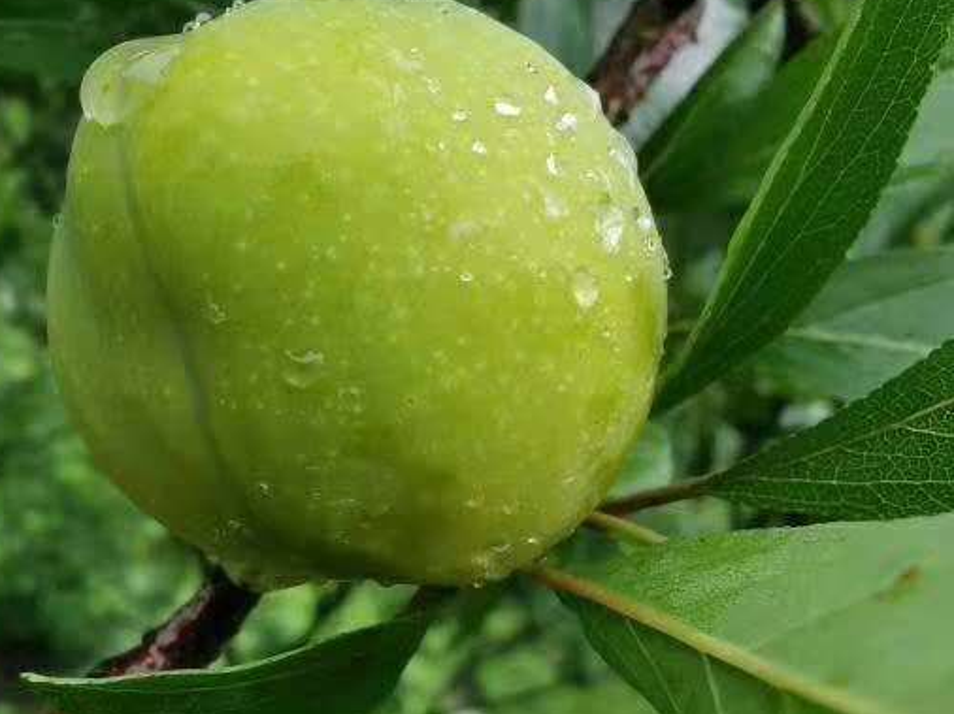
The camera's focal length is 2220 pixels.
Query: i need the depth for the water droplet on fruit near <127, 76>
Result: ~0.173 m
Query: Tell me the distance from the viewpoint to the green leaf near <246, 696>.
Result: ~0.173 m
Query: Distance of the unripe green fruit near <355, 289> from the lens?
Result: ~0.163 m
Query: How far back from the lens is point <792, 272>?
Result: ~0.187 m
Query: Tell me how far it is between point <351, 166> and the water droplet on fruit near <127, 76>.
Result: ~0.021 m
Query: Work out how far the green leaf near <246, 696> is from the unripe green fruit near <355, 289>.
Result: ~0.034 m
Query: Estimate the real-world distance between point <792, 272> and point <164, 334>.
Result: ~0.054 m
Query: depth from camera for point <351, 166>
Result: ~0.164 m
